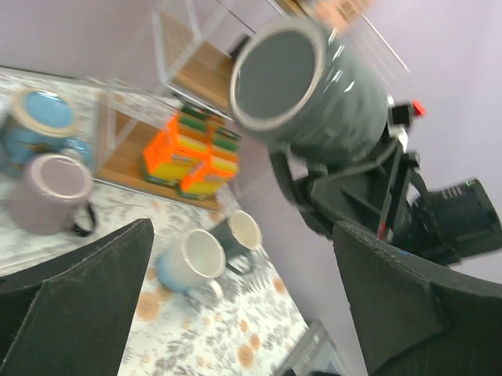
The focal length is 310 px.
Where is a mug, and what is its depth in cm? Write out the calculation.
Location: (202, 262)
Opposite edges: (175, 245), (221, 300)
Span in the image = √((221 - 175)² + (300 - 245)²) = 72 px
Physical span ≈ 12.0 cm
Distance = focal length · physical span / span in the image = 310 · 12.0 / 72 = 51.7 cm
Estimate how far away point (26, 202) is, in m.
0.390
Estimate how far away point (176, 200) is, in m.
0.655
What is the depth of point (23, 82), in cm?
54.4
